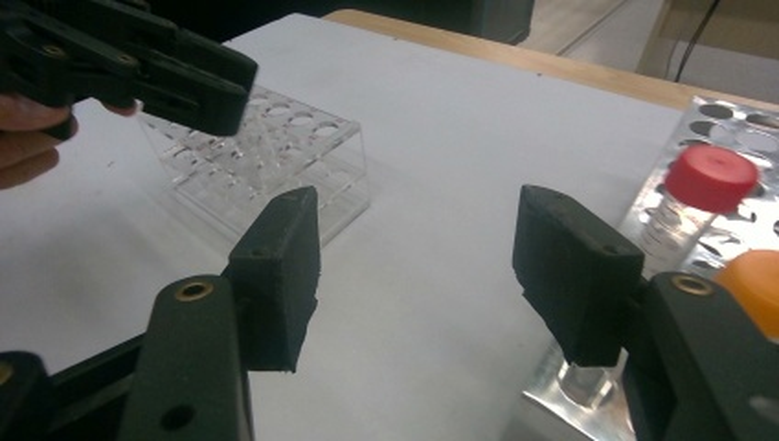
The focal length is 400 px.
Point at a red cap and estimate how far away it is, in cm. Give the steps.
Pixel: (711, 175)
Opposite edges: (695, 207), (728, 150)
Size in pixels = sqrt((728 - 695)^2 + (207 - 150)^2) = 66 px
Physical size ≈ 2.0 cm
Distance = focal length * physical size / size in pixels = 400 * 2.0 / 66 = 12.1 cm
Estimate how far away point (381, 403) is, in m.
0.204
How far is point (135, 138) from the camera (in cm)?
39.4
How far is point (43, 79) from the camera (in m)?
0.138
